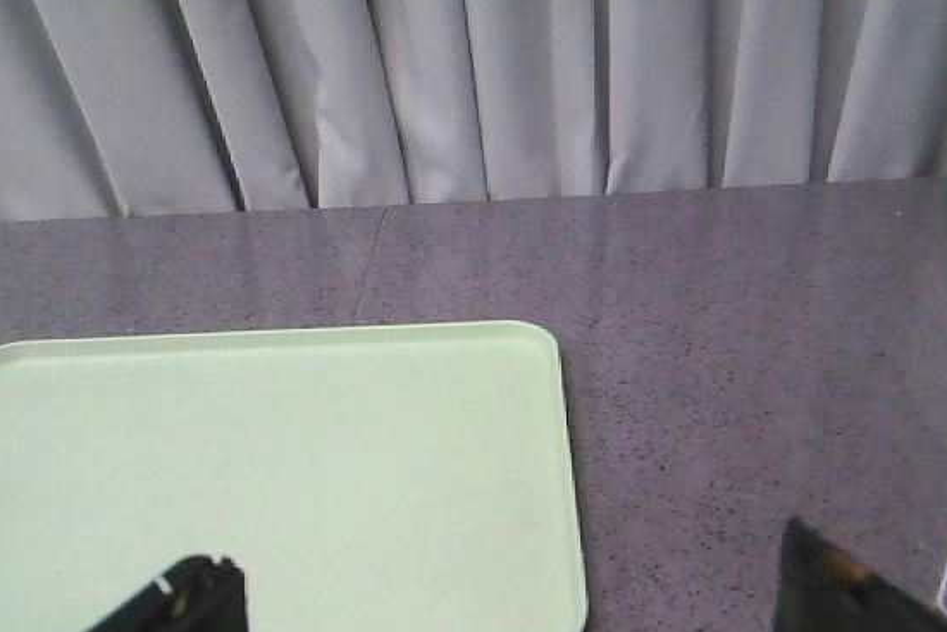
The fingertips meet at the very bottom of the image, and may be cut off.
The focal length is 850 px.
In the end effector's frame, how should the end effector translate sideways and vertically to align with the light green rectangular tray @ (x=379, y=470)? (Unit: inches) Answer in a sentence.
In the gripper's own frame, pointing the fingers straight at the light green rectangular tray @ (x=379, y=470) calls for a shift of 2.4 inches left and 5.1 inches down.
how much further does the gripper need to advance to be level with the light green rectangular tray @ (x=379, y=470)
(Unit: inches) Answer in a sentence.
The axial distance from the jaws to the light green rectangular tray @ (x=379, y=470) is 11.8 inches.
